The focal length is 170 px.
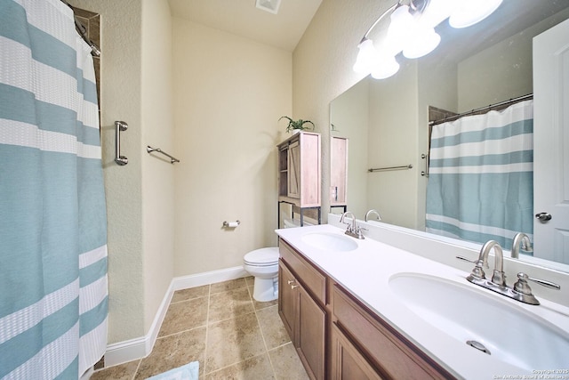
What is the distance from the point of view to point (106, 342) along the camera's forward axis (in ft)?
3.33

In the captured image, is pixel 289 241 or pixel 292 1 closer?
pixel 289 241

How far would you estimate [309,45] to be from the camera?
1863mm

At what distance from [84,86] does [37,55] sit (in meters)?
0.25

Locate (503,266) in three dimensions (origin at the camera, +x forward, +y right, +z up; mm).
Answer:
(595, 754, -263)

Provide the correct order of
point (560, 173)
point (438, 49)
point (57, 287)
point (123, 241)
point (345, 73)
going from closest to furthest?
point (560, 173) → point (57, 287) → point (438, 49) → point (123, 241) → point (345, 73)

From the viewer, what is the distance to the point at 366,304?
20.4 inches

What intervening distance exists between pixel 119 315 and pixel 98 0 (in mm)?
1834

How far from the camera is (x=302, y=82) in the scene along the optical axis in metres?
2.00

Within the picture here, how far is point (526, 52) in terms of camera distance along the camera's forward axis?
59 cm

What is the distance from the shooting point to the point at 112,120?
3.31ft

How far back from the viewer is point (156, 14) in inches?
51.8

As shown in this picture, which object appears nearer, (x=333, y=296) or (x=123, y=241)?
(x=333, y=296)

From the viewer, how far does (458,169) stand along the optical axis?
2.52ft

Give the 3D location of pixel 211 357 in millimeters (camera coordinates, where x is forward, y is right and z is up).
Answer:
(1112, -472, -1075)

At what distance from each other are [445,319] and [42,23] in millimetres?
1839

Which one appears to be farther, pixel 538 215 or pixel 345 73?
pixel 345 73

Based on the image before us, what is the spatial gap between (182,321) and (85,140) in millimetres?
1430

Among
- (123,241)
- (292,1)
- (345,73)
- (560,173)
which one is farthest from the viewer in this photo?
(292,1)

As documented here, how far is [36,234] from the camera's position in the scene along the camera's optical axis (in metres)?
0.60

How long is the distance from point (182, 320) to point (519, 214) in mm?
2089

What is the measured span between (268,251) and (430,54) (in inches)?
74.2

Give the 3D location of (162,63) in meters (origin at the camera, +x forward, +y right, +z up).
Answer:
(1.44, -1.02, 1.05)
